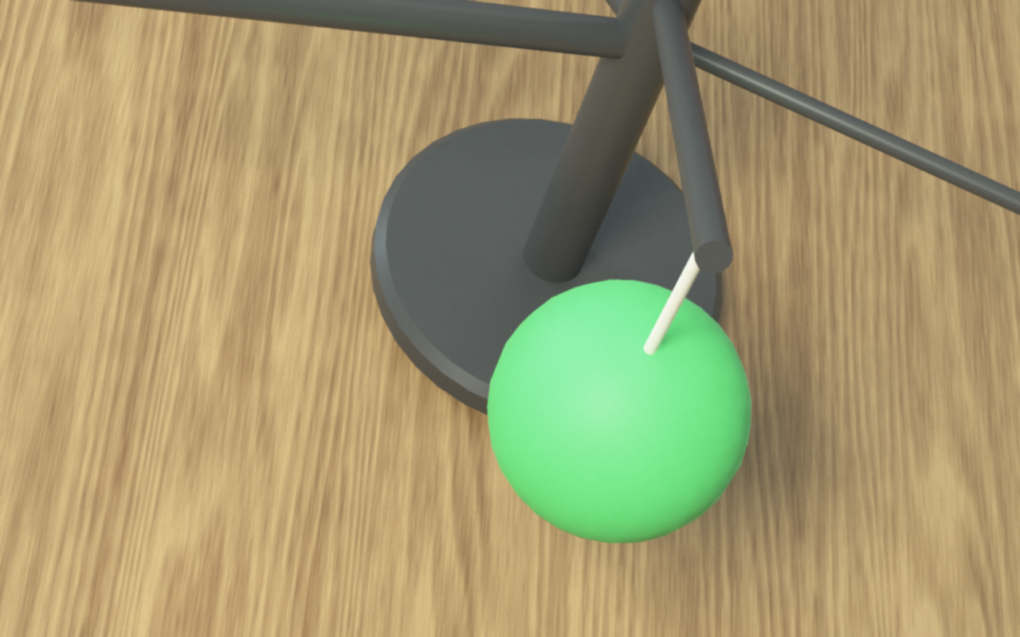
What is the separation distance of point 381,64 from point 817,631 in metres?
0.229

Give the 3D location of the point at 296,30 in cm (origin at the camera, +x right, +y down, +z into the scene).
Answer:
(-6.9, -9.3, 69.8)

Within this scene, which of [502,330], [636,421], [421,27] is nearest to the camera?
[636,421]

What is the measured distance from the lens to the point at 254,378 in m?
0.627

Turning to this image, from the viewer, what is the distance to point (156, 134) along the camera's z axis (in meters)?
0.664

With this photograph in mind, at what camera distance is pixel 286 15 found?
1.698ft

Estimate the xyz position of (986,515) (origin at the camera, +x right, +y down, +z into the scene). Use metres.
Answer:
(0.145, 0.060, 0.657)

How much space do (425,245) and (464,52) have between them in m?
0.090

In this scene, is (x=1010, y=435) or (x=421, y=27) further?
(x=1010, y=435)

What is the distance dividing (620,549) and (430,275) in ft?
0.324

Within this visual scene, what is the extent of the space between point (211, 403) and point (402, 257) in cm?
7.2

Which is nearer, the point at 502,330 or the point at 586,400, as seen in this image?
the point at 586,400

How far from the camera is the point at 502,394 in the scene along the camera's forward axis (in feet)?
1.641

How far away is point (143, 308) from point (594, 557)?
150 millimetres

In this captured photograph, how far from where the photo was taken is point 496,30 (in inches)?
21.37

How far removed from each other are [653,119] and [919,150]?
0.164 m

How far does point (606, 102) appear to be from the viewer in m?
0.579

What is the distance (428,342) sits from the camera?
63.0cm

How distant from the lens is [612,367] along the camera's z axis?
19.07 inches

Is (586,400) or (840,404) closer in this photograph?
(586,400)

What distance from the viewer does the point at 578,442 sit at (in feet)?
1.590

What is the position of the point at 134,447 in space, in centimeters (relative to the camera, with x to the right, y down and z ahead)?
(-10.6, 3.6, 60.7)

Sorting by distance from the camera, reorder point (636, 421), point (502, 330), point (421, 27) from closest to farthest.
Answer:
1. point (636, 421)
2. point (421, 27)
3. point (502, 330)
